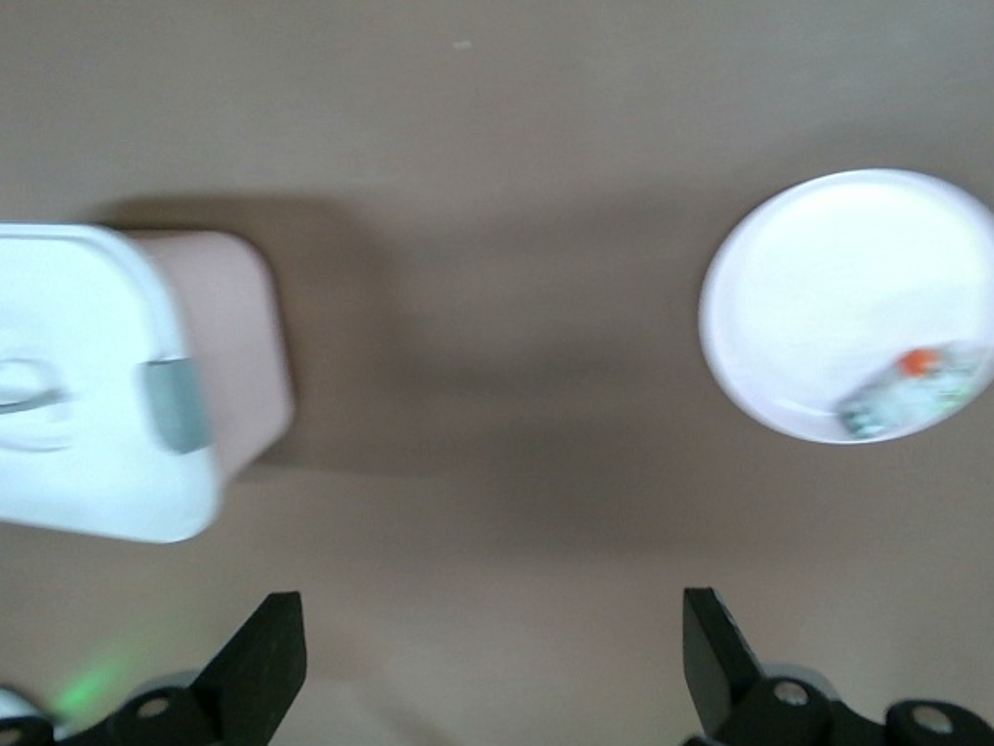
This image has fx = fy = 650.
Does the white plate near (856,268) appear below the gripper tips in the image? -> no
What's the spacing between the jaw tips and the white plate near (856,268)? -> 35.9 centimeters
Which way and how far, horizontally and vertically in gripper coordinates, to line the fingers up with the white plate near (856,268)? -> 22.2 centimeters right, 9.4 centimeters up
